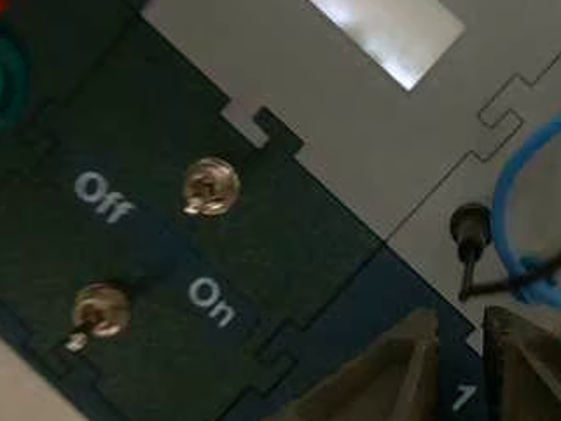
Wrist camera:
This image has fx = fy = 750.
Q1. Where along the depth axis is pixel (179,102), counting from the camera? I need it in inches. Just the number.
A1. 9.2

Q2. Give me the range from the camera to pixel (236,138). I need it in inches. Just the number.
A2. 9.0

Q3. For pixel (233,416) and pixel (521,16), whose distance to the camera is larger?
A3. pixel (233,416)

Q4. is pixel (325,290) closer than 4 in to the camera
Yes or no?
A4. no

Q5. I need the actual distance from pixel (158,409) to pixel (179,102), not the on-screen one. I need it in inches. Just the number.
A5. 3.9

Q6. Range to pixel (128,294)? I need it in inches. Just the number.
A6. 9.7

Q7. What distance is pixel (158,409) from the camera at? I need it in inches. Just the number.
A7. 9.7

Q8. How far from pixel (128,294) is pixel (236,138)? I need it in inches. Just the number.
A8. 2.4

